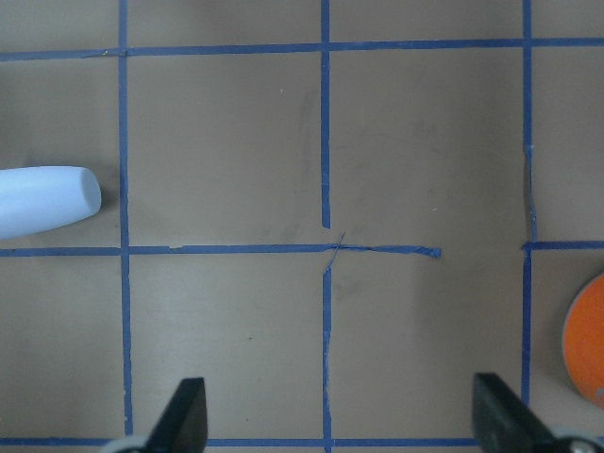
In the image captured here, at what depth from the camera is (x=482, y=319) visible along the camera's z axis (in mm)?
526

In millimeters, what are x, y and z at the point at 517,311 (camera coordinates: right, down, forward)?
(255, 102, 524)

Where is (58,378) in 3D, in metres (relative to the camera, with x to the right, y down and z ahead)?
(-0.306, 0.190, 0.546)

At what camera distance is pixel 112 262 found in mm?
537

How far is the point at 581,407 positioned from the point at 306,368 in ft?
1.102

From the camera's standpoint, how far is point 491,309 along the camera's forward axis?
20.67 inches

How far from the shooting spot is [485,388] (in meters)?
0.136

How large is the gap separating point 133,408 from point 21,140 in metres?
0.357

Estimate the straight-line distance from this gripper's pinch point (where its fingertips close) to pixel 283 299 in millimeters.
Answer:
375

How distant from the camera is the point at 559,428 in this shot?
0.527 m

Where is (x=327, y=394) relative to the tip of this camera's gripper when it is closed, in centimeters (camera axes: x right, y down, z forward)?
(1.7, 14.8, 37.5)

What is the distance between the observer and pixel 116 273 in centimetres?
53.8

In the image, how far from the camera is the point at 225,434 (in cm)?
54.1

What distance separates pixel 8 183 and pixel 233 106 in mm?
257

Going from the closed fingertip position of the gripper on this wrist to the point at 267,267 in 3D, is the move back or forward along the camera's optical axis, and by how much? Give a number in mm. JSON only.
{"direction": "forward", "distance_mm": 371}

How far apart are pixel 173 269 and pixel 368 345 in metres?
0.255

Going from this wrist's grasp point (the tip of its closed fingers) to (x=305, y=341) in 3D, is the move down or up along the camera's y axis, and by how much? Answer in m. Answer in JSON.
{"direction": "down", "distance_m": 0.082}

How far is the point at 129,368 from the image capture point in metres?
0.544

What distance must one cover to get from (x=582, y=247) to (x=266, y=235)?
14.78 inches

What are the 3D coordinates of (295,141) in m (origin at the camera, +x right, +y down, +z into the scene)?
(-0.010, -0.102, 0.525)

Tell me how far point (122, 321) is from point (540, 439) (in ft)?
1.704

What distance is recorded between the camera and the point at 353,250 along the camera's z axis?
1.731 ft
